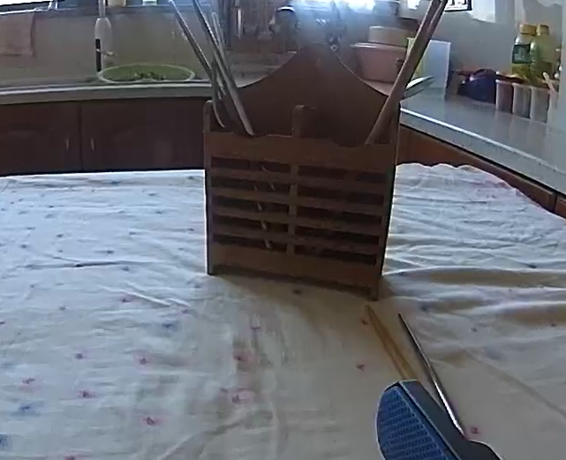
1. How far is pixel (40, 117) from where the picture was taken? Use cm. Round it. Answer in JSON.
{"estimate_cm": 134}
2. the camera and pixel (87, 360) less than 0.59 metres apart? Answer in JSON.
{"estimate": true}
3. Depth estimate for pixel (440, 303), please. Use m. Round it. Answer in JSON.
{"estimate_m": 0.41}
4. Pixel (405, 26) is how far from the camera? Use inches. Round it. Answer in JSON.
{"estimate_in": 82}
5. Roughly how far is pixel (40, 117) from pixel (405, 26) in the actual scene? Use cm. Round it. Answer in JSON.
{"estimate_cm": 147}
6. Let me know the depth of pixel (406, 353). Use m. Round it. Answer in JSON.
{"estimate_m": 0.34}
